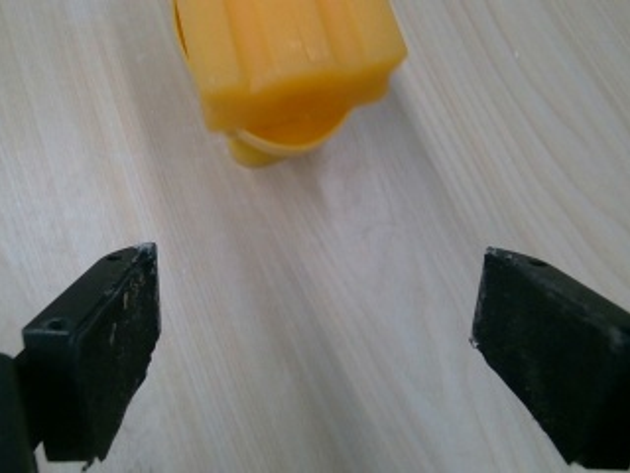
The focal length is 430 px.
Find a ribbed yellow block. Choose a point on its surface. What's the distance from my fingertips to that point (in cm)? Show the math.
Where the fingertips would meet: at (308, 261), depth ≈ 11.2 cm
Ribbed yellow block: at (294, 60), depth ≈ 13.6 cm
Ahead = object depth − fingertip depth = 13.6 − 11.2 = 2.4 cm
Right of the fingertips ≈ -0.3 cm
Down from the fingertips ≈ -6.3 cm
Total distance = √(ahead² + right² + down²) = √(2.4² + (-0.3)² + (-6.3)²) = 6.7 cm
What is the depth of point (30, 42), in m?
0.23
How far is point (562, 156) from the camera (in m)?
0.23
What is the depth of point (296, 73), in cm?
13.6
